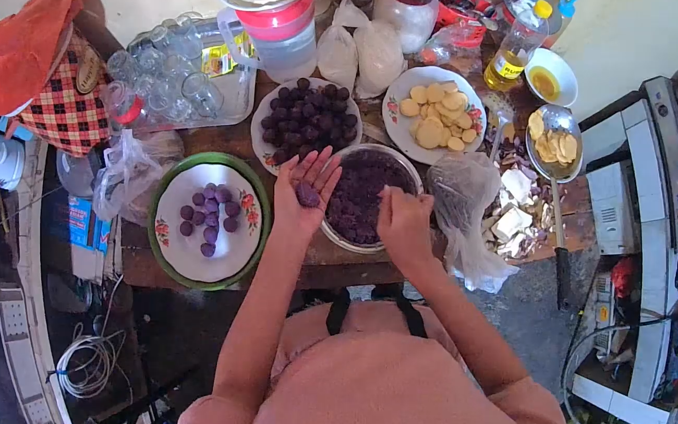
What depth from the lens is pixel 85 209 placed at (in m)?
1.015

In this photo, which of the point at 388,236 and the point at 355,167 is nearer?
the point at 388,236

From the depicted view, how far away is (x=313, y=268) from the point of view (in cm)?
59.5

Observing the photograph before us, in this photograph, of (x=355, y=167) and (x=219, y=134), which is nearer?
(x=355, y=167)

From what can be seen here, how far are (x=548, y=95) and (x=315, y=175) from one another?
58.7cm

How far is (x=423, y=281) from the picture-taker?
0.392 m

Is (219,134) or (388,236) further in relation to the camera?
(219,134)

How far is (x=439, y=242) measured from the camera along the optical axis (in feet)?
1.911

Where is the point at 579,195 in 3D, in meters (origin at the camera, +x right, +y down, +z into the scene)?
(0.571, -0.022, 0.608)

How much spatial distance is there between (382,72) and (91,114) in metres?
0.695

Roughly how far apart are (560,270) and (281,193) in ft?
5.062

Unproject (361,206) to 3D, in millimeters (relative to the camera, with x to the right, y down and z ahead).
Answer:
(40, -10, 554)

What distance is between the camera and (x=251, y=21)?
1.430ft

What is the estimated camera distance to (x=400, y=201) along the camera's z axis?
1.359 ft

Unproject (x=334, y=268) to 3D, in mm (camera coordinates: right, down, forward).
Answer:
(-8, 105, 588)

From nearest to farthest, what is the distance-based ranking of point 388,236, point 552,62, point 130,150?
1. point 388,236
2. point 130,150
3. point 552,62

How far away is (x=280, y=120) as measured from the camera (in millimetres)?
589

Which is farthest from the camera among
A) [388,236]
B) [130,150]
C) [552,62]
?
[552,62]

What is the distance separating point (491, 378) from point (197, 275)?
1.615ft

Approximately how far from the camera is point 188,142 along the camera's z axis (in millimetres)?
629

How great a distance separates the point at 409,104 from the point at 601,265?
157.9cm

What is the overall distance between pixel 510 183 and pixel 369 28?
0.397m

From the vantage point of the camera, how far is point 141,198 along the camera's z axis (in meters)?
0.555
